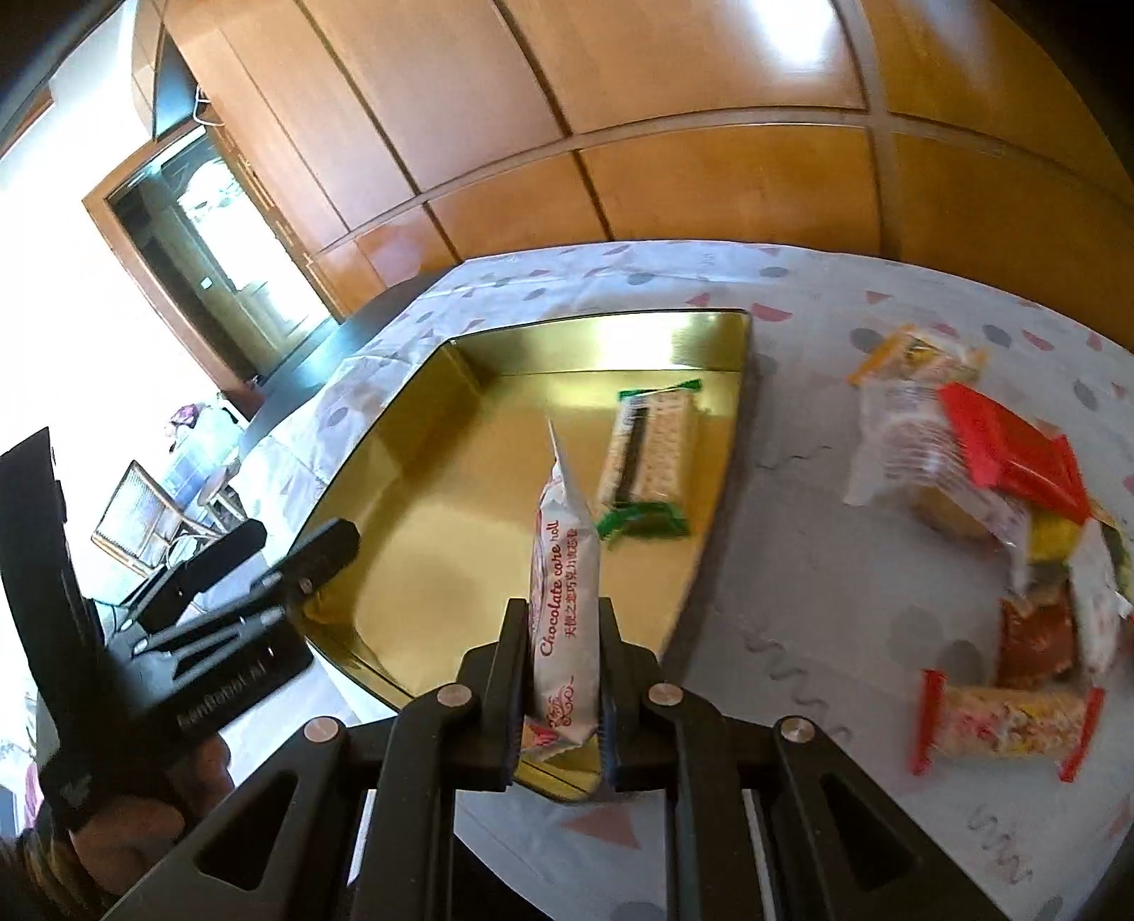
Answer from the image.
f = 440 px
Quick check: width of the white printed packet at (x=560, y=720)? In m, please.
About 0.017 meters.
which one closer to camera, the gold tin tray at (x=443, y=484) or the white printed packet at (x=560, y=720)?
The closer one is the white printed packet.
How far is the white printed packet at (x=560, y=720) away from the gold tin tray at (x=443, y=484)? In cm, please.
Best guess: 26.5 centimeters.
